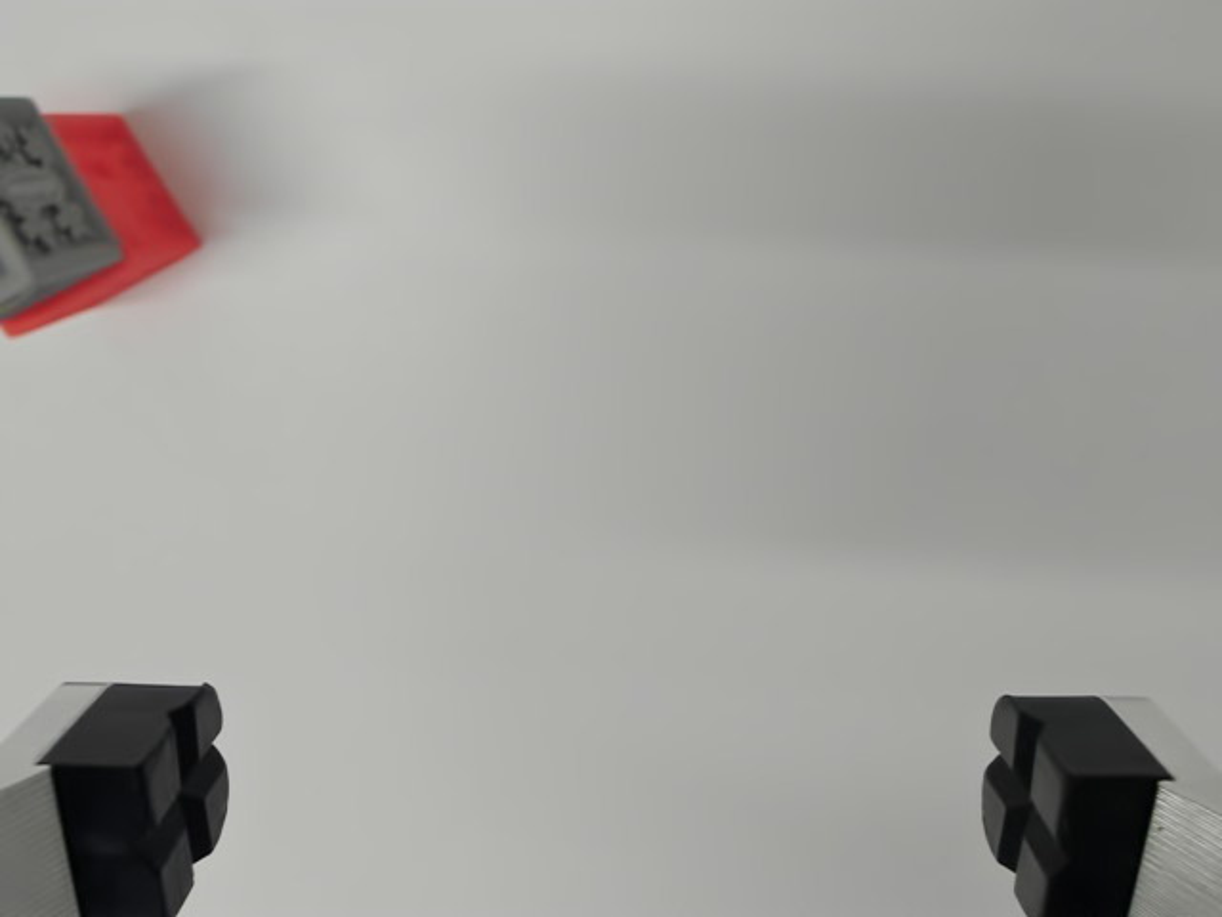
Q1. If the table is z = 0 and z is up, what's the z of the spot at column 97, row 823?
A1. Around 29.3 cm

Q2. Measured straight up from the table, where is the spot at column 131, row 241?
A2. Around 4.4 cm

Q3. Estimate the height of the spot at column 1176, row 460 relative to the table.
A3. Around 0.0 cm

